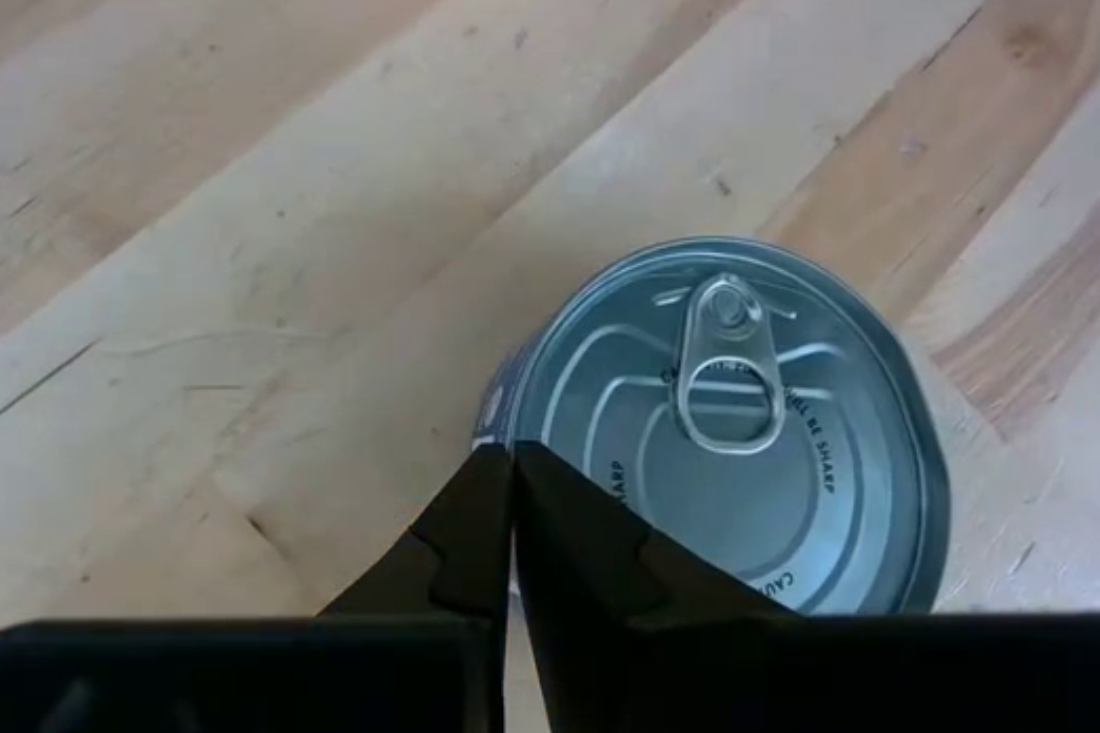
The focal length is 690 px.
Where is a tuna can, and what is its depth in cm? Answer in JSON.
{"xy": [711, 380], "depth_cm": 12.3}
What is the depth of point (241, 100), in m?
0.145
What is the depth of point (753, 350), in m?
0.124
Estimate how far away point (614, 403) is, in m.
0.123
